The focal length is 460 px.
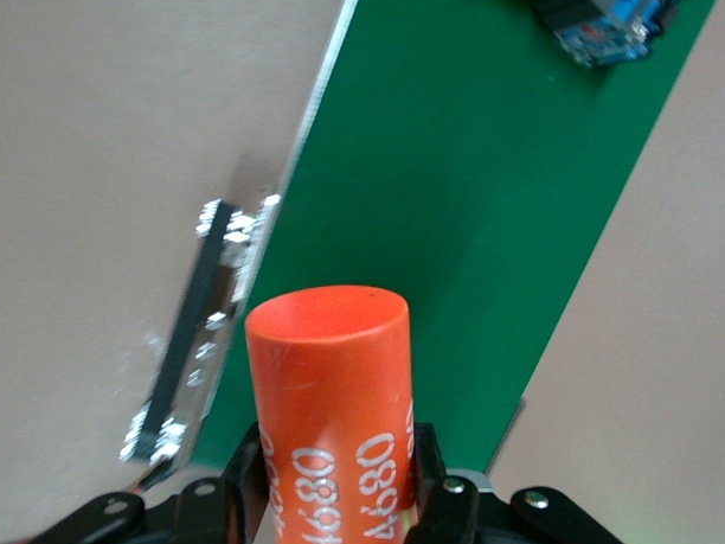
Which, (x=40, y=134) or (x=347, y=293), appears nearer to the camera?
(x=347, y=293)

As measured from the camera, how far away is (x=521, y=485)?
348 mm

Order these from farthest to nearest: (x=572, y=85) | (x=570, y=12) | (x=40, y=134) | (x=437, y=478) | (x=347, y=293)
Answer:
(x=40, y=134), (x=572, y=85), (x=570, y=12), (x=347, y=293), (x=437, y=478)

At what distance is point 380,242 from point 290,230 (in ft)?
0.126

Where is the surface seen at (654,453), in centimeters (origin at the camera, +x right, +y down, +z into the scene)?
(24.0, 14.9, 36.8)

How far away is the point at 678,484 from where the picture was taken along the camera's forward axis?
1.259 feet

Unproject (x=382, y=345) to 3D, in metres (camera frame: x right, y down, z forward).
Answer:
(0.005, 0.019, 0.116)

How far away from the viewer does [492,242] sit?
20.7 cm

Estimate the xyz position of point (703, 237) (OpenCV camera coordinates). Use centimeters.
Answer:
(24.4, -2.5, 32.1)

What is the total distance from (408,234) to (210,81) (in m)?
0.131

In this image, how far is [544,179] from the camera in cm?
20.3

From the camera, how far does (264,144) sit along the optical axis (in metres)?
0.246

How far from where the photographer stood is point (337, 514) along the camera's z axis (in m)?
0.122

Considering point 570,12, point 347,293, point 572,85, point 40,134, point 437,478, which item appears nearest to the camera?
point 437,478

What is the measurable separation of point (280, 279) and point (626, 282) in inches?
9.96

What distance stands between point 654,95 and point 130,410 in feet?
1.048

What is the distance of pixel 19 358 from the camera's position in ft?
0.821

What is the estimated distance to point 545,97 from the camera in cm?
19.4

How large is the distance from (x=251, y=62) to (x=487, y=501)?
0.223 metres

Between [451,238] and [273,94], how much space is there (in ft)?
0.402

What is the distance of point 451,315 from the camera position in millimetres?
214

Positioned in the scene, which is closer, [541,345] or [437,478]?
[437,478]

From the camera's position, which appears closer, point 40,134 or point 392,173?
point 392,173
